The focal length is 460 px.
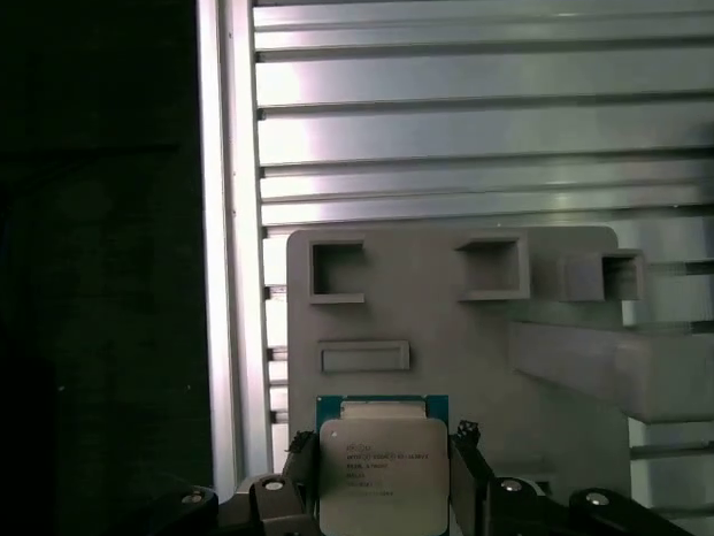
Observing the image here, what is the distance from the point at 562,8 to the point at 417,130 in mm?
135

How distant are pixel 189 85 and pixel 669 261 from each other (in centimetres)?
114.7

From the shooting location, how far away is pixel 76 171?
44.30 inches

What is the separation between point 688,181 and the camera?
0.31 m

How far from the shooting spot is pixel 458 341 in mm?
292

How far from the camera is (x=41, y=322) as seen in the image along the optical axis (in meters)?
1.10

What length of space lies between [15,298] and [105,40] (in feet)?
2.24

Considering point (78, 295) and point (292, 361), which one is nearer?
point (292, 361)

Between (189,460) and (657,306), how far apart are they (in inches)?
42.87

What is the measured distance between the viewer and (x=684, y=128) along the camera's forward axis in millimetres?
313

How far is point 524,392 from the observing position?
0.29 metres

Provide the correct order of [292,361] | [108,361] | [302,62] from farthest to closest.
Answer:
[108,361], [302,62], [292,361]

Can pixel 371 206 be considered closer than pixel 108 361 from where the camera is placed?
Yes

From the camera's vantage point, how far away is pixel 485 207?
0.31 metres

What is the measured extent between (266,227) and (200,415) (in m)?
0.94

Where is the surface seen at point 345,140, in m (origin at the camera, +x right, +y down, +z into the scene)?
(-0.008, -0.085, 0.305)

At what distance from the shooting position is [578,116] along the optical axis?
311mm

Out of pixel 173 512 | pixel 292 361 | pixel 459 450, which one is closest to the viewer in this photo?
pixel 173 512

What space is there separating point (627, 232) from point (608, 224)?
1.4cm

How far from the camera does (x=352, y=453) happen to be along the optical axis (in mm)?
150

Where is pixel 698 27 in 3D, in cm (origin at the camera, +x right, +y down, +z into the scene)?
(23.8, -16.8, 31.8)

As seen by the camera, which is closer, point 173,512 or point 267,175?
point 173,512

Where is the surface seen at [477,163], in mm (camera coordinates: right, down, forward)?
(81, -70, 308)
